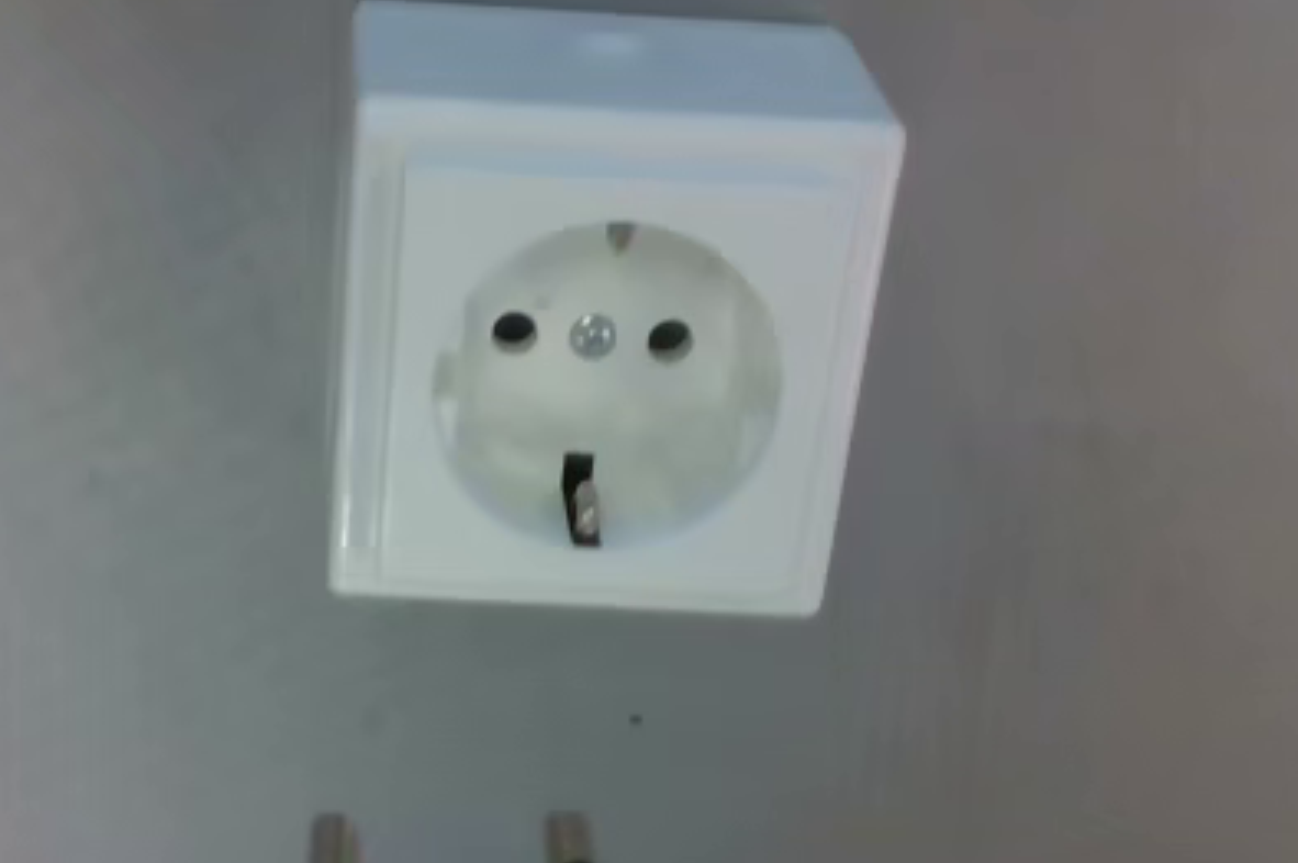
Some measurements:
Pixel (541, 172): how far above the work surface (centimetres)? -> 5.1
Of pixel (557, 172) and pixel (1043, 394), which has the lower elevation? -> pixel (1043, 394)
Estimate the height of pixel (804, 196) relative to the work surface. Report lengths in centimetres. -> 5.1
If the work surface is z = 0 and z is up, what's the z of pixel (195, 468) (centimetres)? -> 0.0
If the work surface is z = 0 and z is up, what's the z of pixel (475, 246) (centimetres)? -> 5.2
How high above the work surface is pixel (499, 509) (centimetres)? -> 4.9
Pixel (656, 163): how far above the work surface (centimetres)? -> 5.1
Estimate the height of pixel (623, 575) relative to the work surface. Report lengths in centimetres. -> 5.1
